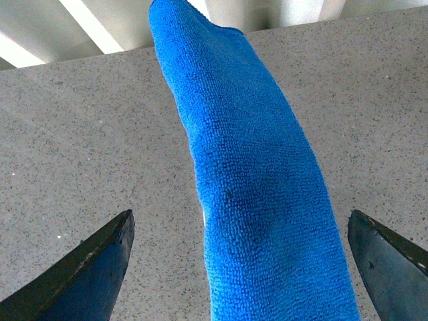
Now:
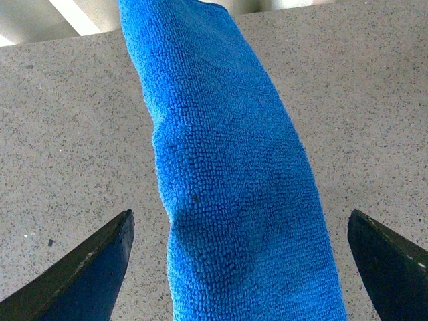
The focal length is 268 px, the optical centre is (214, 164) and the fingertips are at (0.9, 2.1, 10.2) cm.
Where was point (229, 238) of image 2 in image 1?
[256, 226]
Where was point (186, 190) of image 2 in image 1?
[221, 188]
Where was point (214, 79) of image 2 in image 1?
[238, 97]
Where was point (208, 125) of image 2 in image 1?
[236, 136]
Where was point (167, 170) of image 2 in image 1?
[205, 173]
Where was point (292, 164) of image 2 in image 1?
[304, 167]
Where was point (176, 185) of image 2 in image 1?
[212, 184]
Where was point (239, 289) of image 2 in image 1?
[265, 267]
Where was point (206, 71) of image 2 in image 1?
[231, 91]
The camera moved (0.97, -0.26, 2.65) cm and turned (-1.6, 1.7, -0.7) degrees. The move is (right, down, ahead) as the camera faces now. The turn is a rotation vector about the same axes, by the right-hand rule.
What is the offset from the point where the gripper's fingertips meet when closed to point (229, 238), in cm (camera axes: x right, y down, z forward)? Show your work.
Same point in image 1: (256, 226)
Lens distortion: small
With the camera's turn undone = (256, 226) rotated by (1.6, -1.7, 0.7) degrees = (247, 218)
Shift in y = 218 − 238 = -20 px
Pixels from centre = 218 − 164 = 54 px
Depth = (focal length × move down − pixels from centre × move ahead) / shift = (268 × (-0.26) − 54 × 2.65) / (-20) = (-69.68 − 143.1) / (-20) = -212.78 / (-20) = 10.6 cm
Right of the camera = (x − centre x) × depth / focal length = (229 − 214) × 10.6 / 268 = 0.6 cm
Down from the camera = (y − centre y) × depth / focal length = (238 − 164) × 10.6 / 268 = 2.9 cm
Offset = (right, down, depth) − fingertips = (0.6, 2.9, 10.6) − (0.9, 2.1, 10.2) = (-0.3, 0.8, 0.4) cm
Between the fingers? yes
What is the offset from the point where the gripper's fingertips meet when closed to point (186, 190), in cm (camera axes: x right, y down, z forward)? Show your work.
Same point in image 1: (221, 188)
Lens distortion: small
With the camera's turn undone = (221, 188) rotated by (1.6, -1.7, 0.7) degrees = (213, 181)
Shift in x = 213 − 186 = 27 px
Pixels from centre = 213 − 214 = -1 px
Depth = (focal length × move right − pixels from centre × move ahead) / shift = (268 × 0.97 − (-1) × 2.65) / 27 = (259.96 − (-2.65)) / 27 = 262.61 / 27 = 9.7 cm
Right of the camera = (x − centre x) × depth / focal length = (186 − 214) × 9.7 / 268 = -1.0 cm
Down from the camera = (y − centre y) × depth / focal length = (190 − 164) × 9.7 / 268 = 0.9 cm
Offset = (right, down, depth) − fingertips = (-1.0, 0.9, 9.7) − (0.9, 2.1, 10.2) = (-1.9, -1.2, -0.5) cm
Between the fingers? maybe
